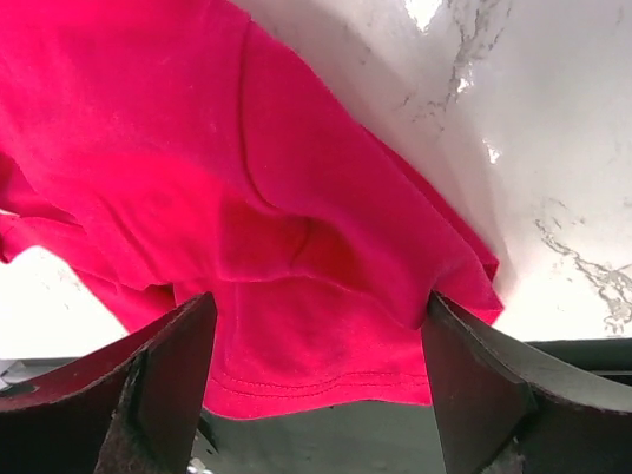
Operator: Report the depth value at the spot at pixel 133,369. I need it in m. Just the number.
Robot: 0.087
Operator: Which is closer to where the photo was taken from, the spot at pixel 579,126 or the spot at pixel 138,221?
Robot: spot at pixel 579,126
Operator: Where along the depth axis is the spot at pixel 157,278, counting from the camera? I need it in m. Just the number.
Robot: 0.222
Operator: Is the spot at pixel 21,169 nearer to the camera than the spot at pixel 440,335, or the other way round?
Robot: spot at pixel 440,335
